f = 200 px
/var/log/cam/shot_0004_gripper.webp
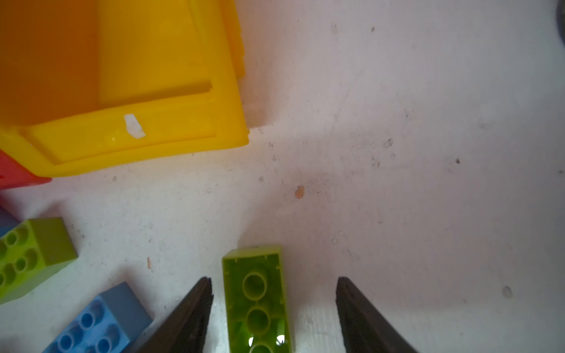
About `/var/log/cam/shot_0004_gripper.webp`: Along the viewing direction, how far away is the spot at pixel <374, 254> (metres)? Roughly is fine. 0.12 meters
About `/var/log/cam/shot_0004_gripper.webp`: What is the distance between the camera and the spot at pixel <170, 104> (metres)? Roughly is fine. 0.10 meters
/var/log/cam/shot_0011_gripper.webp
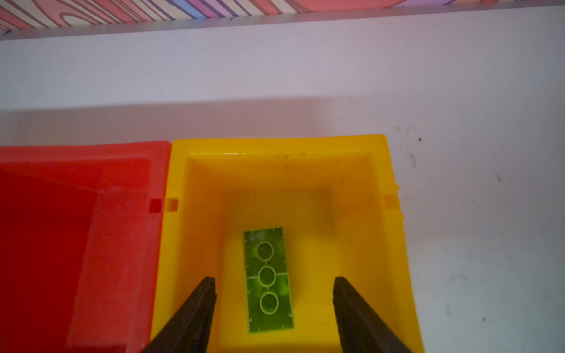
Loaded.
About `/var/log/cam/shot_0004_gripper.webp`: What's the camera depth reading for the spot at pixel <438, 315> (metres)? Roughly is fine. 0.12 meters
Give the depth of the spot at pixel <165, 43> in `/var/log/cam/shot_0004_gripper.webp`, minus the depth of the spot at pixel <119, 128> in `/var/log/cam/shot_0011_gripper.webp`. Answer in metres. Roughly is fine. -0.06 meters
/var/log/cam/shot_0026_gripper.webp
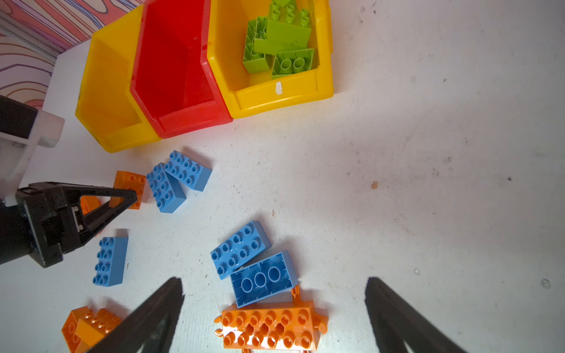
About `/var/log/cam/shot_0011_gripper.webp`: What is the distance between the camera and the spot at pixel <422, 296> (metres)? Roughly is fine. 0.16 meters
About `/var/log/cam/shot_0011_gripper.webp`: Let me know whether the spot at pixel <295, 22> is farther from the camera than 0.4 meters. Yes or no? No
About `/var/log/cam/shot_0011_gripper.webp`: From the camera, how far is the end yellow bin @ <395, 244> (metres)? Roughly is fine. 0.10 meters
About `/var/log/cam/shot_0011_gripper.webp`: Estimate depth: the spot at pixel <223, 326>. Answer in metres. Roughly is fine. 0.15 meters
